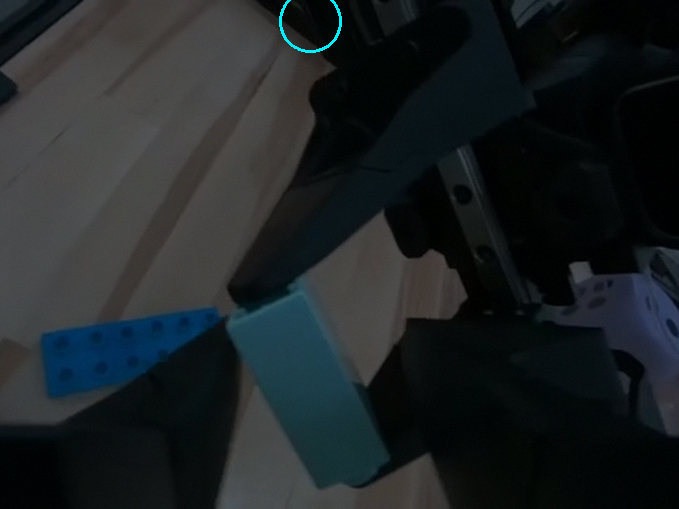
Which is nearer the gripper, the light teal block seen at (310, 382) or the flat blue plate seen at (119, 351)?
The light teal block
